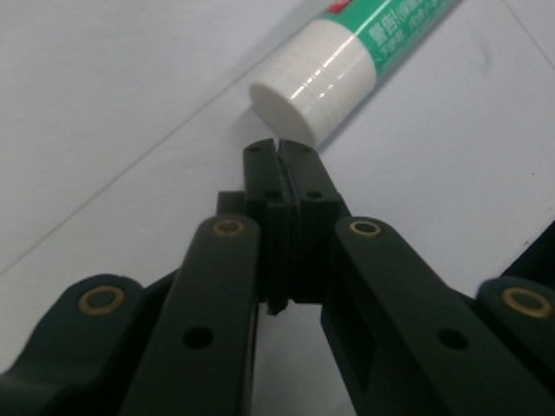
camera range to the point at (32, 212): 10 cm
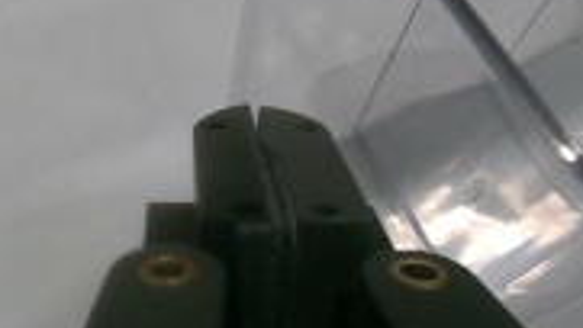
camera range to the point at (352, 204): 9 cm
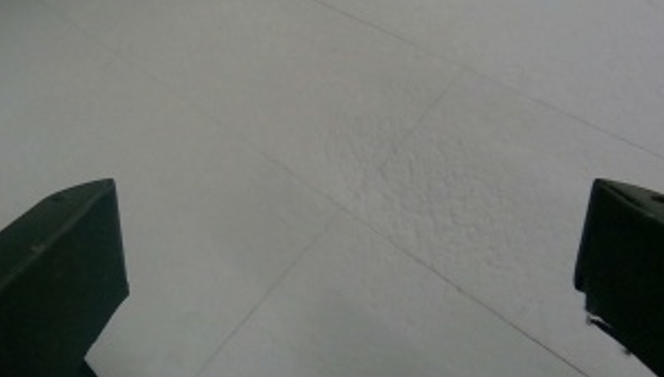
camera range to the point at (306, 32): 26 cm
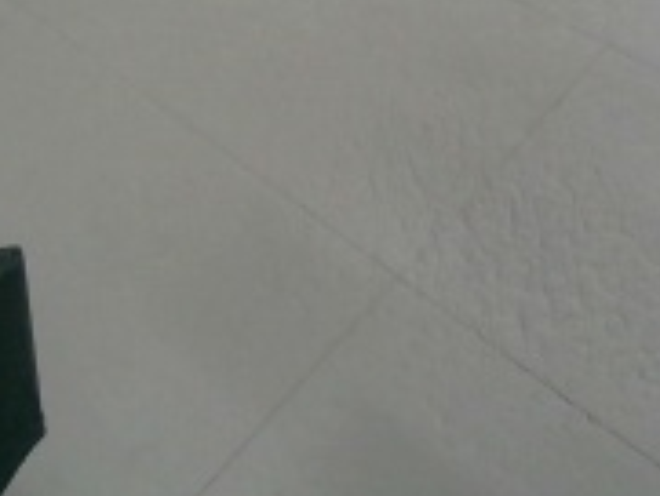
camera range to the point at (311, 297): 20 cm
